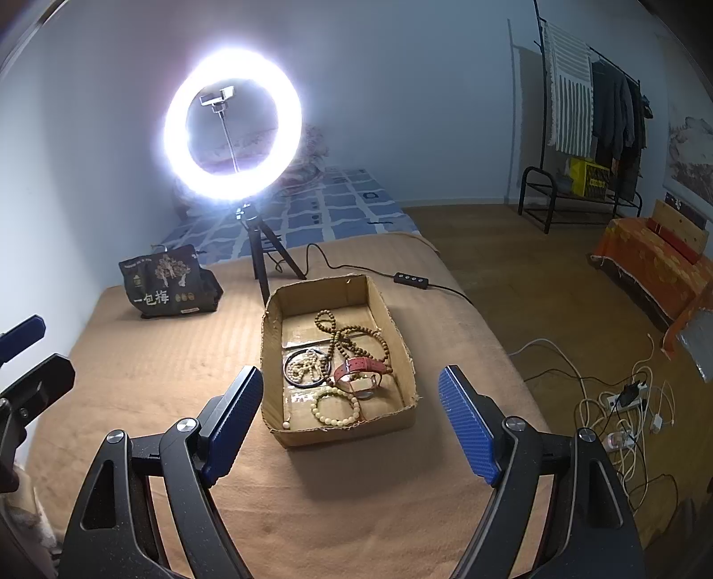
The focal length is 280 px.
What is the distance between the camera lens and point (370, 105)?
4.438 ft

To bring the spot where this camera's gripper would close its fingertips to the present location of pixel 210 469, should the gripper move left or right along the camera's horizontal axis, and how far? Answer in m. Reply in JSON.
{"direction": "left", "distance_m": 0.042}

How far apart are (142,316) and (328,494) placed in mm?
581

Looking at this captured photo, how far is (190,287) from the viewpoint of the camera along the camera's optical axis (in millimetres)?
481

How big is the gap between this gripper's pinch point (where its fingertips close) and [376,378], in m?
0.234

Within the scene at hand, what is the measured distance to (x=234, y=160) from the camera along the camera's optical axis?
39.9 centimetres

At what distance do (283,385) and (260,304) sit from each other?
21.5 cm

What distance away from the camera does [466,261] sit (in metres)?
1.194

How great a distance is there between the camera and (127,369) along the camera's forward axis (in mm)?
389

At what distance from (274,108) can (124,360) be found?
1.798 ft

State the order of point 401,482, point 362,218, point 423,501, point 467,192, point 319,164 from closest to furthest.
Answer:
point 423,501
point 401,482
point 362,218
point 319,164
point 467,192

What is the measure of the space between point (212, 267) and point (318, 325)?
41.7 cm

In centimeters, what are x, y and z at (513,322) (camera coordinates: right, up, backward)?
(57.8, -9.3, -85.1)

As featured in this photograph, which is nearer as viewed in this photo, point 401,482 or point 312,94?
point 401,482

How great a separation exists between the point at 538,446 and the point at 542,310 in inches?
41.63

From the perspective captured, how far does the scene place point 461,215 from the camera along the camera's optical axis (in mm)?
1636

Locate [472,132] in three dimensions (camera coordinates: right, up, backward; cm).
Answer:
(81.9, 110.8, -147.7)

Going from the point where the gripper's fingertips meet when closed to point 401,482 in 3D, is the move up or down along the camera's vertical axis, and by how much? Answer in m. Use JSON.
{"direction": "down", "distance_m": 0.166}

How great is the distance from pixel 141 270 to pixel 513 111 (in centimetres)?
222.9

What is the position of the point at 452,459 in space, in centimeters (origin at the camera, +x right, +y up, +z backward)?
(11.6, -18.6, -25.7)

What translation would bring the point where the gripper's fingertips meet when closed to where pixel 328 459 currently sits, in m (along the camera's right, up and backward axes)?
(-0.027, -0.151, -0.145)

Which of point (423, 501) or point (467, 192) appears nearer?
point (423, 501)

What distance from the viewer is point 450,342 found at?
1.318ft

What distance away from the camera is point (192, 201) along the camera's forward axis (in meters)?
1.073

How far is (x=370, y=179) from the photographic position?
4.233 ft

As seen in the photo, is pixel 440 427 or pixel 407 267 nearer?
pixel 440 427

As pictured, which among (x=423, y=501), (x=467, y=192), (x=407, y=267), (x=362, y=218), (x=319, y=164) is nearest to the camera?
(x=423, y=501)
